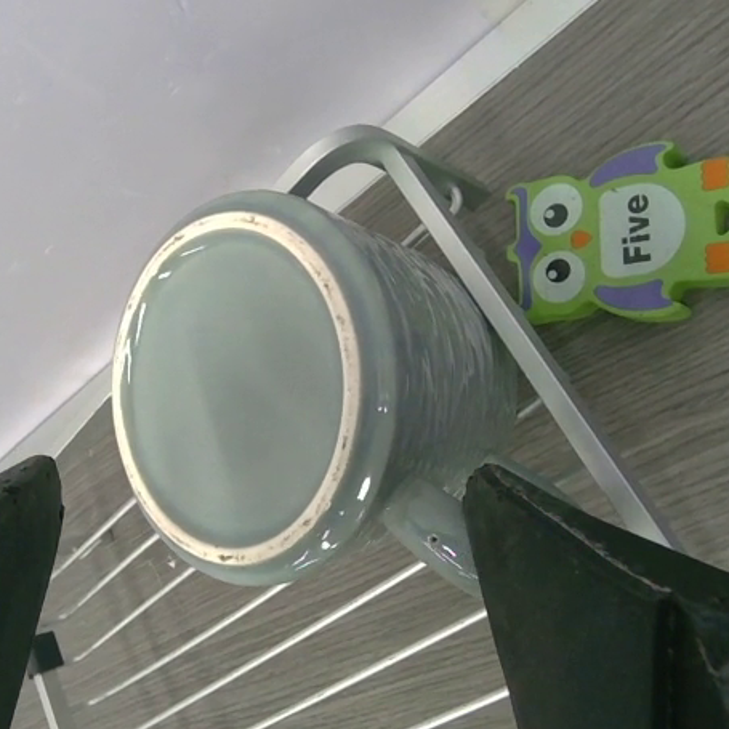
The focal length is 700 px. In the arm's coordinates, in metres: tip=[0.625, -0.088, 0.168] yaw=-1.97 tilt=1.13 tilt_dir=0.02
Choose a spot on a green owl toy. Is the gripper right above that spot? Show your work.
Green owl toy: pixel (630, 233)
Where the gripper would land: (310, 475)
Offset right in the picture: about 0.048 m
Offset up in the picture: about 0.076 m
Picture right, in the arm's axes = (cos(yaw), sin(yaw)) = (cos(-1.97), sin(-1.97)) = (-0.389, -0.921)
Picture up, in the arm's axes = (-sin(yaw), cos(yaw)) = (0.921, -0.389)
Move = offset right * picture right + offset up * picture up = 0.048 * (-0.389, -0.921) + 0.076 * (0.921, -0.389) = (0.051, -0.074) m
Target = tip + move = (0.625, -0.088) + (0.051, -0.074) = (0.676, -0.162) m
Length of the move = sqrt(0.051^2 + (-0.074)^2) = 0.090 m
Lined up (within 0.02 m)? 0.090 >= 0.02, so no
